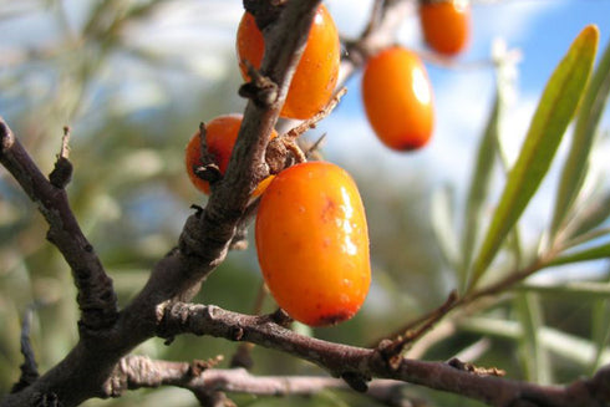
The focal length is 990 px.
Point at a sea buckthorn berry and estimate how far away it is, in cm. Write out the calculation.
Location: (314, 243)
Edges: (304, 163), (324, 324)
Apparent span = sqrt((324 - 304)**2 + (324 - 163)**2) = 162 px
Physical span ~ 1.0 cm
Depth = focal length * physical span / apparent span = 990 * 1.0 / 162 = 6.1 cm
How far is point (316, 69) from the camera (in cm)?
6.7
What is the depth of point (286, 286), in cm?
6.2
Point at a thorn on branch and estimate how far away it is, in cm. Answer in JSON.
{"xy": [28, 354], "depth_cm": 7.5}
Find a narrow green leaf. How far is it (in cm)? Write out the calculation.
Location: (539, 145)
Edges: (472, 286), (594, 28)
Apparent span = sqrt((594 - 472)**2 + (286 - 28)**2) = 285 px
Physical span ~ 2.1 cm
Depth = focal length * physical span / apparent span = 990 * 2.1 / 285 = 7.3 cm
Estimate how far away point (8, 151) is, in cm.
6.3
